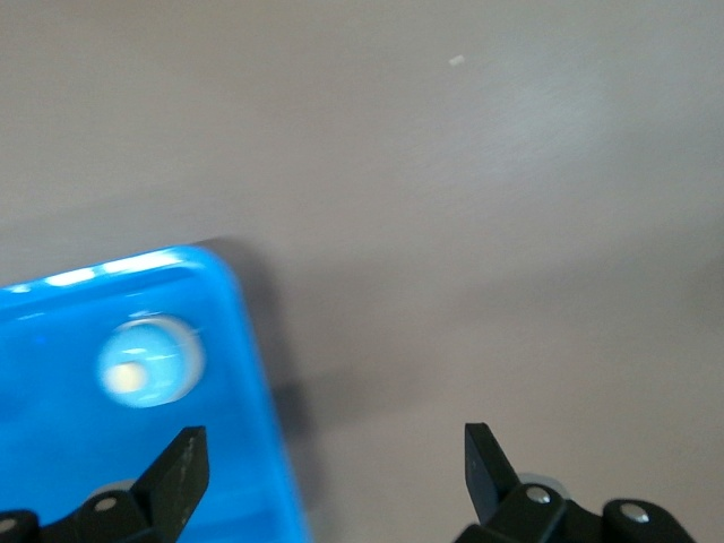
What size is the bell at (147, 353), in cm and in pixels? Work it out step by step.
Actual size ~ 6.1 cm
Edges: (139, 318), (160, 404)
Apparent size = sqrt((160 - 139)**2 + (404 - 318)**2) = 89 px
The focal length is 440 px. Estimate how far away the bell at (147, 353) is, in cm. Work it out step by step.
Distance = focal length * actual size / apparent size = 440 * 6.1 / 89 = 30.2 cm
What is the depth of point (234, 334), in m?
0.28
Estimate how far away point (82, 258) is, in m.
0.32
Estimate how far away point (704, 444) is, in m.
0.32
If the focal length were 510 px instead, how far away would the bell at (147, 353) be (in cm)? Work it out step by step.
Distance = focal length * actual size / apparent size = 510 * 6.1 / 89 = 35.0 cm
